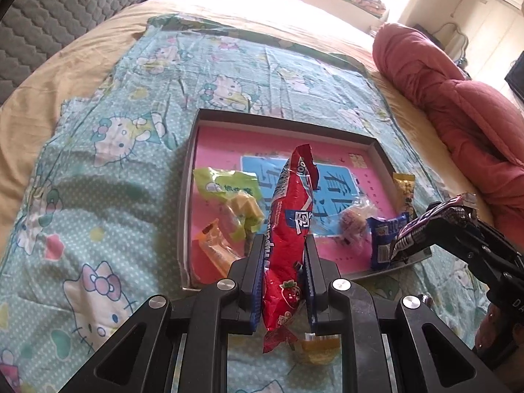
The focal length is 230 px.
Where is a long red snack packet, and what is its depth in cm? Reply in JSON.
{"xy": [291, 205], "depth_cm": 11.8}
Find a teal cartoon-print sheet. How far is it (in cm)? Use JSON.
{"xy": [126, 213], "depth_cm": 18.6}
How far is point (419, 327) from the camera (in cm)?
5.1
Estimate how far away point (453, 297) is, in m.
0.257
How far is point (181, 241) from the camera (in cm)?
17.5
